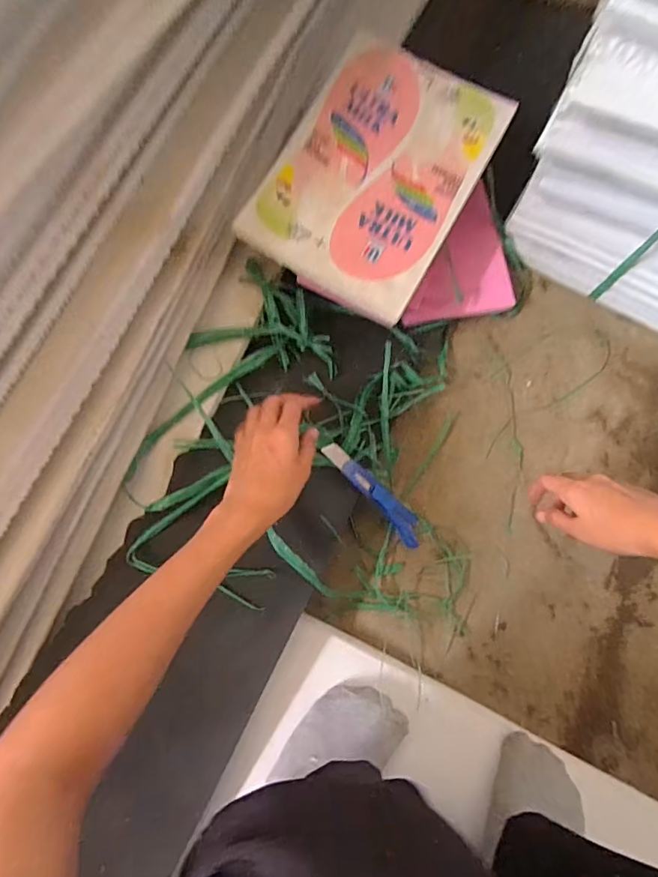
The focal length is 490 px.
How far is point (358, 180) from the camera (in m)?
0.507
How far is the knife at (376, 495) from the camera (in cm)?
53.0
